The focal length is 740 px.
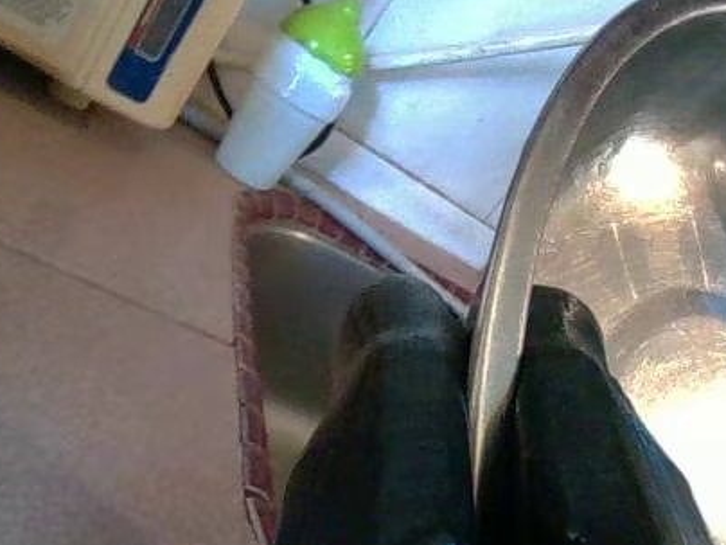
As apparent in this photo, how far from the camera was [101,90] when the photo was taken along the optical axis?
311mm

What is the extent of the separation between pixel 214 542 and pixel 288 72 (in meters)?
0.264

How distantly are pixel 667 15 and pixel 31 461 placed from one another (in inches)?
6.34

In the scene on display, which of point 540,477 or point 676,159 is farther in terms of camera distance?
point 676,159

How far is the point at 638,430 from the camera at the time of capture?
66 millimetres

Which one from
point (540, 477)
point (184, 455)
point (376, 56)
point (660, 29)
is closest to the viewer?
point (540, 477)

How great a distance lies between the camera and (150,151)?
36.2 centimetres

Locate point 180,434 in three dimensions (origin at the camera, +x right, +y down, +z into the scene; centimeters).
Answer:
(-5.2, 4.6, 20.9)

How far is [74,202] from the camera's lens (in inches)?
10.96

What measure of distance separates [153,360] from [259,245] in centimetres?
18.6

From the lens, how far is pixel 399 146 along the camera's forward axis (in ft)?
1.728

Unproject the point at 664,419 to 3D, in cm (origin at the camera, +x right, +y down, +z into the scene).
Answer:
(6.0, 2.9, 13.9)

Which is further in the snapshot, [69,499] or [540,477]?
[69,499]

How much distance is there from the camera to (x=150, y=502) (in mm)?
181

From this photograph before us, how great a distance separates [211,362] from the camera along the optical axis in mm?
250

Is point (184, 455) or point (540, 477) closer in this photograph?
point (540, 477)

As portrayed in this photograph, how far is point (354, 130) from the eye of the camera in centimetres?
51.3

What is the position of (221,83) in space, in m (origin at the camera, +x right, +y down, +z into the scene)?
(-0.088, -0.118, 0.463)

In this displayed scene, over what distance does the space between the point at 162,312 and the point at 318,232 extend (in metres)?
0.202

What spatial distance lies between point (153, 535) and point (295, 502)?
4.91 inches

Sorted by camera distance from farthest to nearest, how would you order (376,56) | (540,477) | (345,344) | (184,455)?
(376,56) > (184,455) > (345,344) > (540,477)

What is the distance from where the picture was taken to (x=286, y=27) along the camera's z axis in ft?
1.259

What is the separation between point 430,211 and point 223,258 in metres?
0.265
